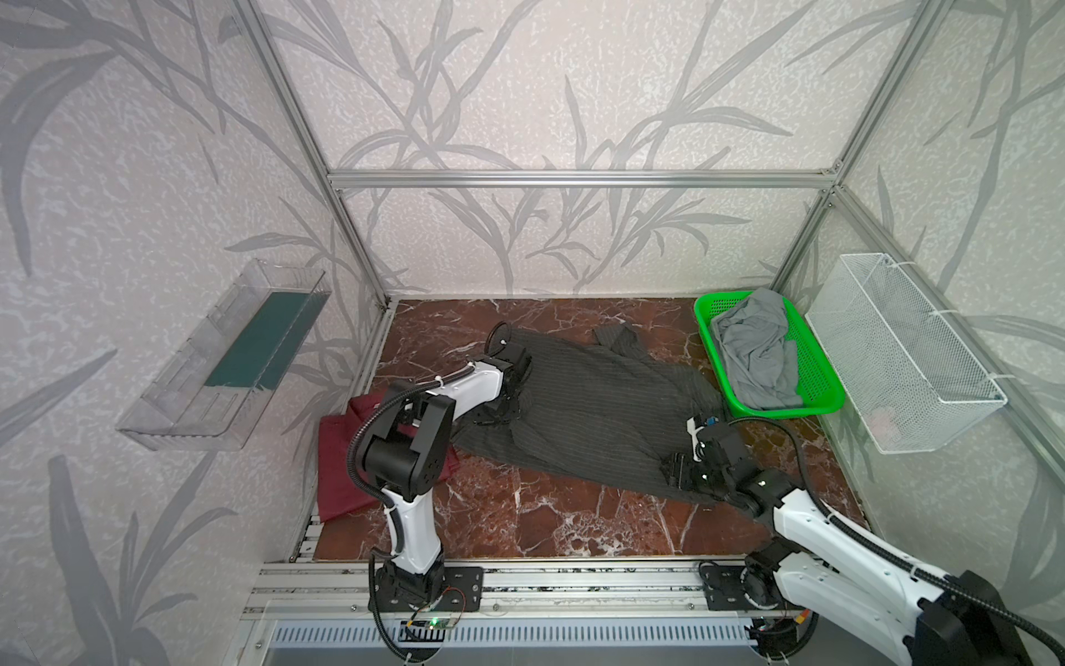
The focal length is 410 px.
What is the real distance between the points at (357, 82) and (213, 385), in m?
0.635
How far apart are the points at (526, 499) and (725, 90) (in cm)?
95.3
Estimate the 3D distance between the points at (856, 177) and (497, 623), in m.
1.206
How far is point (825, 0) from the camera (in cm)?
73.5
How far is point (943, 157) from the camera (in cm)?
73.1
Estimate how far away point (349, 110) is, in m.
0.869
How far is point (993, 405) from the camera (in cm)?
60.2
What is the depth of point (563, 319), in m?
1.198
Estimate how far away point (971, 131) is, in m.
0.683
